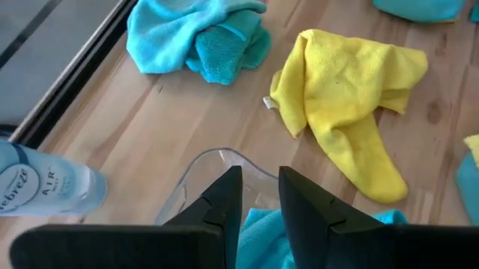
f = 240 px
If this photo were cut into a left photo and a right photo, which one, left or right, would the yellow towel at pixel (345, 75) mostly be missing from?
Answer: left
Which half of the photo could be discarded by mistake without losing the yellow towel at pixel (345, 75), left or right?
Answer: left
